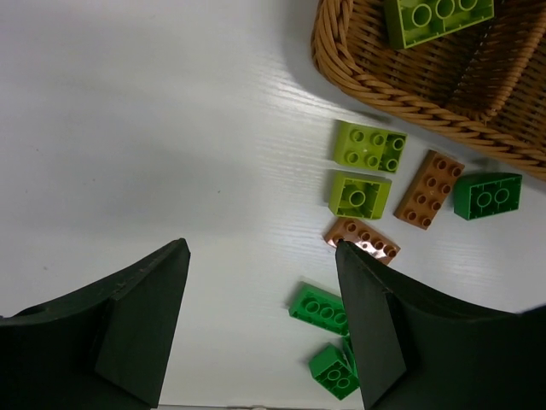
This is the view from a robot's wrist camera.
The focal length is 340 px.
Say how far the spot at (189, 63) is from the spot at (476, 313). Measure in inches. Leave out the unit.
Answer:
8.8
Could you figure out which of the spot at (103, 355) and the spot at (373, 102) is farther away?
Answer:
spot at (373, 102)
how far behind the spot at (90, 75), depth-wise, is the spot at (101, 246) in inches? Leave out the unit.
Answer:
1.7
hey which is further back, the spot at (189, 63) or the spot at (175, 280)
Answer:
spot at (189, 63)
